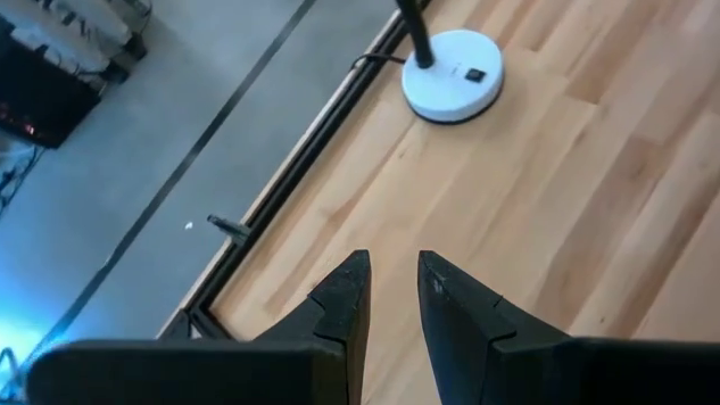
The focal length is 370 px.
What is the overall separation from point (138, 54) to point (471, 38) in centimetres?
271.0

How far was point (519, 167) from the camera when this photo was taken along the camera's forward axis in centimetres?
41.8

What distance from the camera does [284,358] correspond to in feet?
0.115

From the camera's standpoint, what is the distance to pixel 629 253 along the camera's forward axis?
351 mm

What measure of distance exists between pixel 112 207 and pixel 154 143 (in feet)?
1.373

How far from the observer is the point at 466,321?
6.7cm

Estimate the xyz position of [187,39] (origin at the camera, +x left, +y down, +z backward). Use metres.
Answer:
(1.105, -1.044, -2.355)

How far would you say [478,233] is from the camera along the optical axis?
0.409 meters

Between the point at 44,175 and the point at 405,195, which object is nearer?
the point at 405,195

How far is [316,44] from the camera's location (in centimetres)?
189.1

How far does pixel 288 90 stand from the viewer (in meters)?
1.849

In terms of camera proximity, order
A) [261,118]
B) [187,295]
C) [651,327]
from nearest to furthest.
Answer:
[651,327] → [187,295] → [261,118]

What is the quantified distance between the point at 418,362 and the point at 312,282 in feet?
0.518

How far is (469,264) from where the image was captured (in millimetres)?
401

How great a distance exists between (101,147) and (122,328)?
3.937 feet

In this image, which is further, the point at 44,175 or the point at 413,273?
the point at 44,175

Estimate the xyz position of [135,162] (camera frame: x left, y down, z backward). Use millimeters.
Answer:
(1280, -231, -2101)

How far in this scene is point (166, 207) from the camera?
187.2cm

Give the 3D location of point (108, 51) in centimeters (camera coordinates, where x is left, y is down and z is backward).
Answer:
(169.5, -101.7, -248.0)

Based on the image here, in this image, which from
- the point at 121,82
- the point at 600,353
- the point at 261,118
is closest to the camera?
the point at 600,353

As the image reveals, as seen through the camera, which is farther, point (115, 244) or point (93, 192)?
point (93, 192)

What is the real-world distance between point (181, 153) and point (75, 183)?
0.831 metres

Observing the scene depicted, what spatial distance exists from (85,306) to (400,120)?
2.055m
